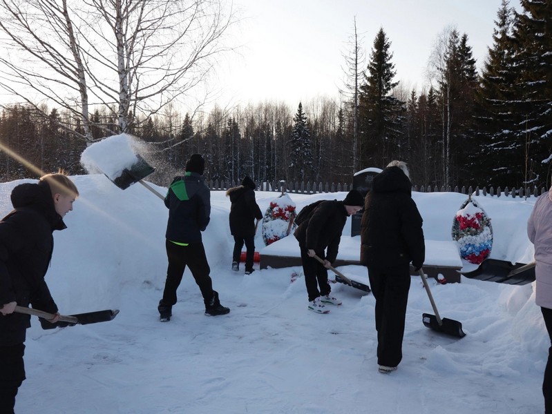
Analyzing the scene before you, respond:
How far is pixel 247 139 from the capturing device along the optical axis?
50469 mm

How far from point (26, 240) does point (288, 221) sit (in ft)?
22.5

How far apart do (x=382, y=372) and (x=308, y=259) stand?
1.92 metres

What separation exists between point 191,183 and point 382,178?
2185 mm

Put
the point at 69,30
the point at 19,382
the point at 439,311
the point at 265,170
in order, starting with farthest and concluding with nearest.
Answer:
the point at 265,170
the point at 69,30
the point at 439,311
the point at 19,382

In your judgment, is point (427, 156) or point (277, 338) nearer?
point (277, 338)

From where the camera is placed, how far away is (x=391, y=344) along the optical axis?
135 inches

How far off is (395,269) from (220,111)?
24.7 ft

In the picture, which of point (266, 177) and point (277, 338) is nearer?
point (277, 338)

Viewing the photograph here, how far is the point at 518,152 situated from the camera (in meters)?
23.2

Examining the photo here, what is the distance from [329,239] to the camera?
5020mm

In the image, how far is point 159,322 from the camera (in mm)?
4758

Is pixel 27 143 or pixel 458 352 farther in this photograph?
pixel 27 143

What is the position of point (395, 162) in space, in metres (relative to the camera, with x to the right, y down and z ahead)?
(1.02, -0.38, 3.64)

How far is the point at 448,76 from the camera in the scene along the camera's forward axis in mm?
26016

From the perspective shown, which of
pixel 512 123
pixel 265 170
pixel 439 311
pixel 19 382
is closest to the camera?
pixel 19 382

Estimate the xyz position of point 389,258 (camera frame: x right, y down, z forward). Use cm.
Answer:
(91, 41, 341)

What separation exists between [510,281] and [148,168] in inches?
155

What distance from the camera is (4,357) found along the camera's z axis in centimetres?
235

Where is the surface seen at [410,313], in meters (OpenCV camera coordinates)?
(1.58, 1.25, 5.02)

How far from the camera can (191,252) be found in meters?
4.74

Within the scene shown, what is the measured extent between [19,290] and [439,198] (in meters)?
9.77

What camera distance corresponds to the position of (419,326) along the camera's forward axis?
460 cm
